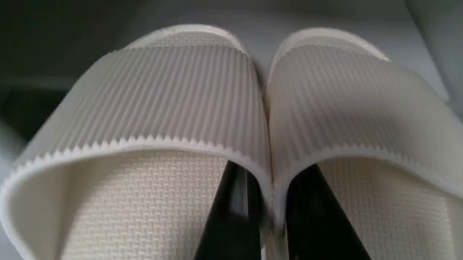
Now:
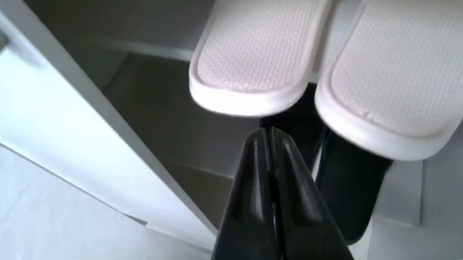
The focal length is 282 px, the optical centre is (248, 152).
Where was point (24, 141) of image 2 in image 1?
out of view
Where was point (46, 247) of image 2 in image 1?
out of view
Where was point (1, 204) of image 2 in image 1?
out of view
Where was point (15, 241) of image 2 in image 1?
out of view
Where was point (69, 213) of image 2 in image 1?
out of view
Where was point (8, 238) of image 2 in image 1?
out of view
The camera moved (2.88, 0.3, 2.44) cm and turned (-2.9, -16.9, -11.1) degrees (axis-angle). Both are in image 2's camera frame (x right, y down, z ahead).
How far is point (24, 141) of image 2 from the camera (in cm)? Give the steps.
In image 1: out of view, so can't triangulate
Estimated depth ~ 33.5 cm
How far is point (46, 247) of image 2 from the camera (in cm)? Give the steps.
In image 1: out of view, so can't triangulate
Estimated depth ~ 80.7 cm
